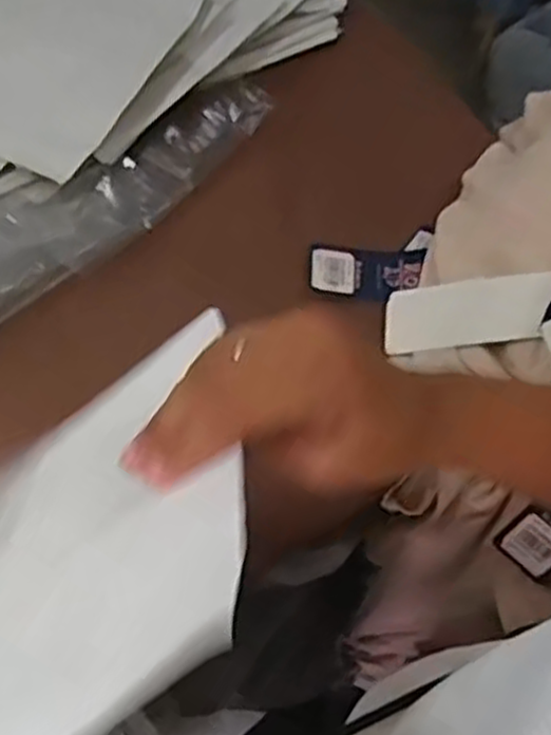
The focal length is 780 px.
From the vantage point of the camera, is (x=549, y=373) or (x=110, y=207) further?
(x=110, y=207)

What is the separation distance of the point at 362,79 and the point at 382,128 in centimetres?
5.0

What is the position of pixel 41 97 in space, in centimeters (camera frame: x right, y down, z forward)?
(-18.7, -20.4, 65.0)

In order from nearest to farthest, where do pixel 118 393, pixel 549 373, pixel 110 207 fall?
pixel 118 393
pixel 549 373
pixel 110 207

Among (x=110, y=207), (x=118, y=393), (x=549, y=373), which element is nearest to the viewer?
(x=118, y=393)

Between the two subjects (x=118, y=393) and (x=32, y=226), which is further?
(x=32, y=226)

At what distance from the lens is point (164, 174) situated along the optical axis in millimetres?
659

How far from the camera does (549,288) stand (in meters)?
0.582

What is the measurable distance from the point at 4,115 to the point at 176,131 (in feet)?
0.442

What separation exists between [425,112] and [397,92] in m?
0.030

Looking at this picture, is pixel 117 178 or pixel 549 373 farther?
pixel 117 178

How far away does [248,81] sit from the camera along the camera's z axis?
71.3cm

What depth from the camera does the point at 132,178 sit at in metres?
0.650

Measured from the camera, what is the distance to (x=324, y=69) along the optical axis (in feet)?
2.429

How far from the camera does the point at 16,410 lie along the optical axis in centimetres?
63.1

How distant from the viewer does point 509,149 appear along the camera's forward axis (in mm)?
720

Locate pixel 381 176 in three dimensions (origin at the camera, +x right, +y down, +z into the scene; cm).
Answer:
(8.1, -14.6, 69.7)

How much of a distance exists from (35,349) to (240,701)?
1.425ft

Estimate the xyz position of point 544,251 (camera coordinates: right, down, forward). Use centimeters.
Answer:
(18.3, -7.3, 59.9)

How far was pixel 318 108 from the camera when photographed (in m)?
0.718

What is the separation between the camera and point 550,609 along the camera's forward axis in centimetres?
57.0

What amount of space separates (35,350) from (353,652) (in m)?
0.433

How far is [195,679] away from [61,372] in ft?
1.194
